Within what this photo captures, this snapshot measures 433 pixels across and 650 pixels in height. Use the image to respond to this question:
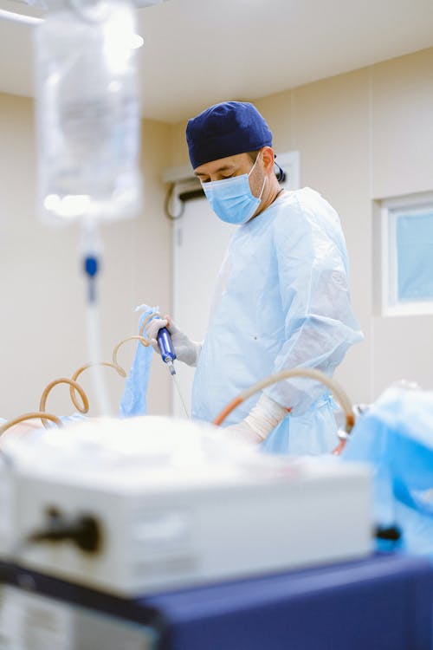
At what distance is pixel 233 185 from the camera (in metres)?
1.97

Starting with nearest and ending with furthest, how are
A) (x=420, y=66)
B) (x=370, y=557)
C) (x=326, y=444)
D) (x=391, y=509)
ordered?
(x=370, y=557) → (x=391, y=509) → (x=326, y=444) → (x=420, y=66)

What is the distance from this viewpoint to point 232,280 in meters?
1.93

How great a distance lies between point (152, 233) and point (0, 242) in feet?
3.08

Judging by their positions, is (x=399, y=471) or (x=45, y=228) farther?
(x=45, y=228)

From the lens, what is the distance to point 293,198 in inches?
74.4

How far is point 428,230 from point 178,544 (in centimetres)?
342

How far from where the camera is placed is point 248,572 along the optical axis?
65 cm

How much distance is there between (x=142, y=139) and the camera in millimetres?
4887

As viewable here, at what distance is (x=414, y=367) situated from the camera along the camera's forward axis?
3.69m

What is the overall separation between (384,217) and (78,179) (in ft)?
11.0

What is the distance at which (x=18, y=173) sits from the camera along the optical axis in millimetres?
4434

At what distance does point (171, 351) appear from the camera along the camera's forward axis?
6.88 ft

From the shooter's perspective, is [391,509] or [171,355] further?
[171,355]

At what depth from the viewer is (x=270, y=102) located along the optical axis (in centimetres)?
442

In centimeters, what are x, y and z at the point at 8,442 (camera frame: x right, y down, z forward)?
(-19, 11, 79)

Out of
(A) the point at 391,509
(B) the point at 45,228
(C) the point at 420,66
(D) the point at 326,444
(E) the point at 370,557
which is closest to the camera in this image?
(E) the point at 370,557

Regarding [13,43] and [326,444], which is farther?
[13,43]

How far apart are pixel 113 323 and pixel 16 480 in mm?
4046

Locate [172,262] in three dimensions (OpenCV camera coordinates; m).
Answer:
(-0.26, -0.37, 5.02)

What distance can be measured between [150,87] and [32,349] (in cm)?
149

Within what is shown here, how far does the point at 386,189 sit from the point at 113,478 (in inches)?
134

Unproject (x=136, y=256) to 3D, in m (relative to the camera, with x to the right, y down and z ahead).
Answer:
(-0.46, -0.40, 4.86)
